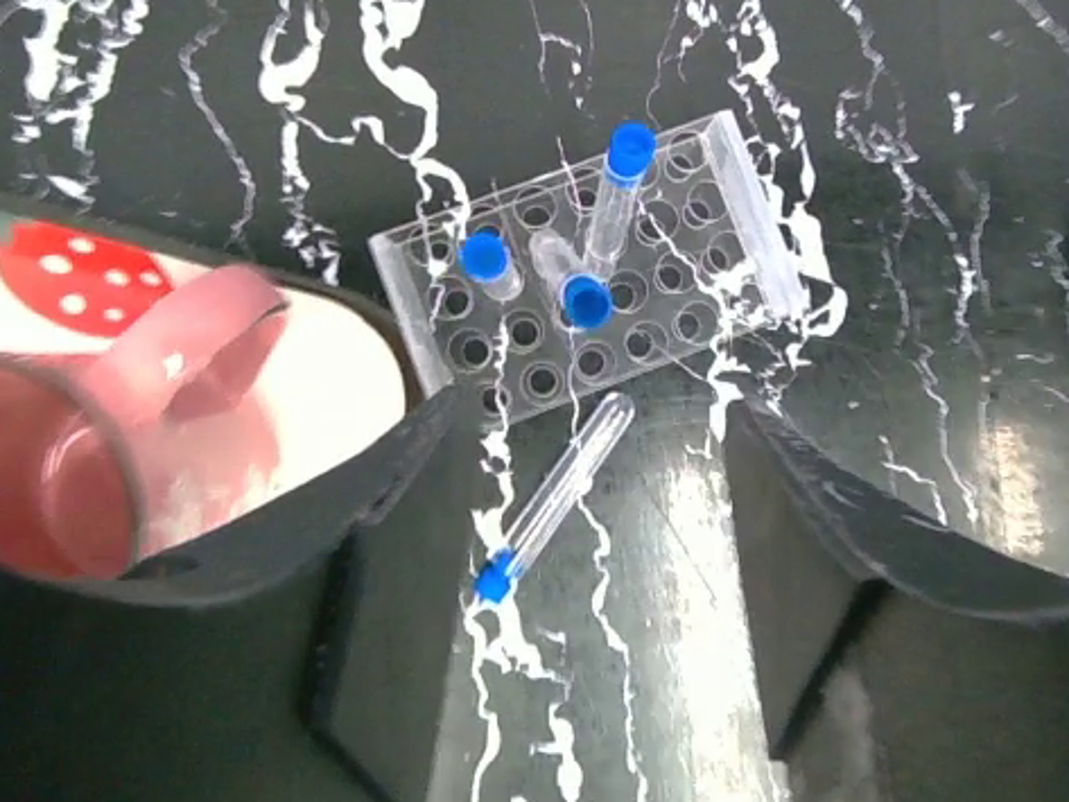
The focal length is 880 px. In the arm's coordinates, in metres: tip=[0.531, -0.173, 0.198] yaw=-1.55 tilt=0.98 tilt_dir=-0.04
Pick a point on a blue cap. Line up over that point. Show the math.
Blue cap: pixel (633, 143)
Going straight down, the gripper lands at: (559, 406)
Offset right in the picture ≈ 0.017 m
Offset up in the picture ≈ 0.076 m
Picture right, in the arm's axes = (cos(yaw), sin(yaw)) = (cos(-1.55), sin(-1.55)) = (0.021, -1.000)
Picture up, in the arm's axes = (-sin(yaw), cos(yaw)) = (1.000, 0.021)
Move = offset right · picture right + offset up · picture up = 0.017 · (0.021, -1.000) + 0.076 · (1.000, 0.021) = (0.076, -0.015) m
New position = tip + move = (0.531, -0.173) + (0.076, -0.015) = (0.607, -0.188) m
Length of the move = √(0.076² + (-0.015)²) = 0.077 m
Already lined up (within 0.02 m)? 0.077 ≥ 0.02, so no
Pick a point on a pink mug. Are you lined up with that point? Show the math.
Pink mug: pixel (64, 466)
Going straight down, the gripper lands at: (559, 406)
Offset right in the picture ≈ -0.127 m
Offset up in the picture ≈ -0.016 m
Picture right, in the arm's axes = (cos(yaw), sin(yaw)) = (cos(-1.55), sin(-1.55)) = (0.021, -1.000)
Picture up, in the arm's axes = (-sin(yaw), cos(yaw)) = (1.000, 0.021)
Move = offset right · picture right + offset up · picture up = -0.127 · (0.021, -1.000) + (-0.016) · (1.000, 0.021) = (-0.019, 0.127) m
New position = tip + move = (0.531, -0.173) + (-0.019, 0.127) = (0.512, -0.046) m
Length of the move = √((-0.019)² + 0.127²) = 0.128 m
Lined up (within 0.02 m)? 0.128 ≥ 0.02, so no
